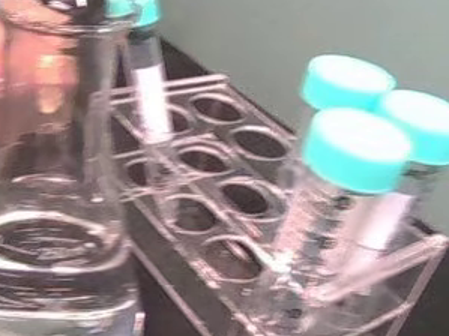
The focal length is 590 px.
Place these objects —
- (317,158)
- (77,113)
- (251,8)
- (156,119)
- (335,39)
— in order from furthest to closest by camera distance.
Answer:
1. (251,8)
2. (335,39)
3. (156,119)
4. (317,158)
5. (77,113)

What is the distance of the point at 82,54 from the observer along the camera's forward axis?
0.527 ft

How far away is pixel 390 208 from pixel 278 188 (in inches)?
2.16

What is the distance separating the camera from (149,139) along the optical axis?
0.945 ft

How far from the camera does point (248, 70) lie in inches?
39.28

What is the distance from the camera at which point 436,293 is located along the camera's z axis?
336mm

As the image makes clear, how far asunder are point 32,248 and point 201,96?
157 mm

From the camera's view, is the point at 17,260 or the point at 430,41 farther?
the point at 430,41

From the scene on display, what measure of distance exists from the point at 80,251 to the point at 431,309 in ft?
0.68

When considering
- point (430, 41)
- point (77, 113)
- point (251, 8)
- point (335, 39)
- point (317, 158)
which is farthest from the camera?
point (251, 8)

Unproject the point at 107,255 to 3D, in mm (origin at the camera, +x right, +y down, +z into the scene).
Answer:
(-43, 32, 212)

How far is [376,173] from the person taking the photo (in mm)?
194

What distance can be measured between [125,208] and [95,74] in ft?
0.56

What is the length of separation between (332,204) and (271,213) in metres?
0.06

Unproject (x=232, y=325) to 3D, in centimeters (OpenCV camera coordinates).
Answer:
(0.3, 7.4, 27.7)

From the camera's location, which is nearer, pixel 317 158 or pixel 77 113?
pixel 77 113

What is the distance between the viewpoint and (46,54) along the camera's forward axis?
159 mm

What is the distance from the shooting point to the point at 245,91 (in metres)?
1.01

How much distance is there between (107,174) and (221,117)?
0.15 meters

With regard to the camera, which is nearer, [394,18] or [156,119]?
[156,119]

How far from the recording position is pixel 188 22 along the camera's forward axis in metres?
1.08

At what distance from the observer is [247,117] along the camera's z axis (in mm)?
317

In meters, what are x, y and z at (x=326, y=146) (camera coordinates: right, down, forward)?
(0.032, -0.007, 0.196)
